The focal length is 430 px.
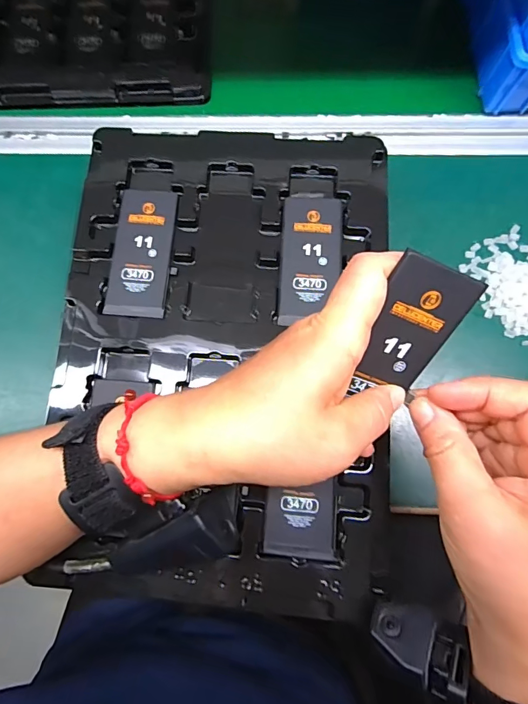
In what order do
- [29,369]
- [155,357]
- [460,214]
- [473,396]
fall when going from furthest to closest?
[460,214] > [29,369] > [155,357] > [473,396]

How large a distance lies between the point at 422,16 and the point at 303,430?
522 mm

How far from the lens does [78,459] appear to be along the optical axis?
193 mm

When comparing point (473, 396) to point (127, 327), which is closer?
point (473, 396)

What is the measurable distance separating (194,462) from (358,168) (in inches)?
10.10

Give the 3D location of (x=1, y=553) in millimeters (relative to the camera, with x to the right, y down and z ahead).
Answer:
(-137, 104, 215)

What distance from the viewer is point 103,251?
0.312 m

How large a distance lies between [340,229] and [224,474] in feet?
0.688

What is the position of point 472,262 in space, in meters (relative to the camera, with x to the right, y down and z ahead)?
(0.169, -0.075, 0.369)

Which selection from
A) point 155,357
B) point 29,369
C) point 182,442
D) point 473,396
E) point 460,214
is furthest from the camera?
point 460,214

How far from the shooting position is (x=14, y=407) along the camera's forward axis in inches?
13.00

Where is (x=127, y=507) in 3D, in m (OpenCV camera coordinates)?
(-0.064, 0.071, 0.195)

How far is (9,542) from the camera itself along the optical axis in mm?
210

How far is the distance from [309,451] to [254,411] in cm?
2.8

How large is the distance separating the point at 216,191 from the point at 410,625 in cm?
30.1

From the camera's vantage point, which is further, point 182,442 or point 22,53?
point 22,53

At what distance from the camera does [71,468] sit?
0.636 feet

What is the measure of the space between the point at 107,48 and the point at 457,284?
0.397 m

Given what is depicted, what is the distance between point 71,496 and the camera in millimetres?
194

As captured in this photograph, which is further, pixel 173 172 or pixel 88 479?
pixel 173 172

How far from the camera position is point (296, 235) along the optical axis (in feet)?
1.041

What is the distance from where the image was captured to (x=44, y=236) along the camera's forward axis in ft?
1.209

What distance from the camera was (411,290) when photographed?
20.0 centimetres
